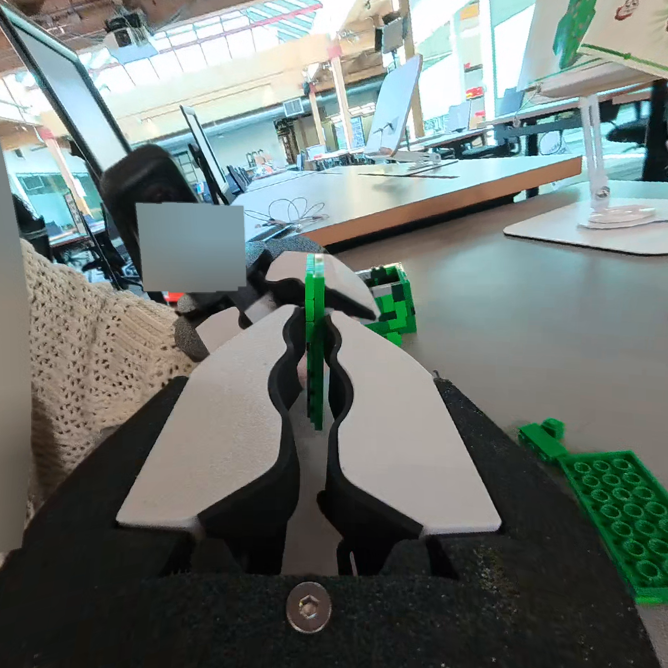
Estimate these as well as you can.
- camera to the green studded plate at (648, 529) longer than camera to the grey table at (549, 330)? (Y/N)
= N
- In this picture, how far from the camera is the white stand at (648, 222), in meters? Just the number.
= 0.450
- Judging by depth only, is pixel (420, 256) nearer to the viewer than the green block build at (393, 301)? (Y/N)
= N
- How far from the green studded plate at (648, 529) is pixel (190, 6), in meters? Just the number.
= 6.472
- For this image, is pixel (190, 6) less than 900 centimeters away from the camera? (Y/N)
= Y
